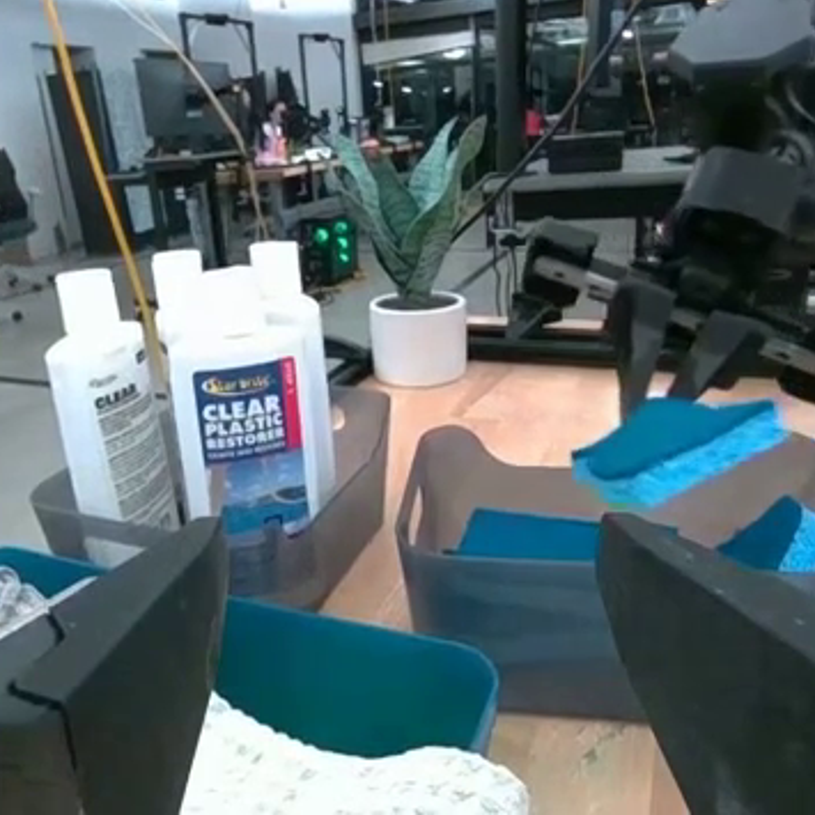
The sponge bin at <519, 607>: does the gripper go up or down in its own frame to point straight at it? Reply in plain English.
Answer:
To aim directly at the sponge bin at <519, 607>, the end effector must shift, in its own frame, down.
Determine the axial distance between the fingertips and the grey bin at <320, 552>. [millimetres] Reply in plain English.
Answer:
Along the gripper's pointing direction, the grey bin at <320, 552> lies ahead of the fingertips by 242 millimetres.
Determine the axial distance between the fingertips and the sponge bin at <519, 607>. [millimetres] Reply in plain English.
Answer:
Along the gripper's pointing direction, the sponge bin at <519, 607> lies ahead of the fingertips by 172 millimetres.
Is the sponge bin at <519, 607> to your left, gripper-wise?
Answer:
no
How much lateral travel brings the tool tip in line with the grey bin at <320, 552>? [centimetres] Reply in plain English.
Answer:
The lateral move that lines the hand up with the grey bin at <320, 552> is 2.1 centimetres to the left.
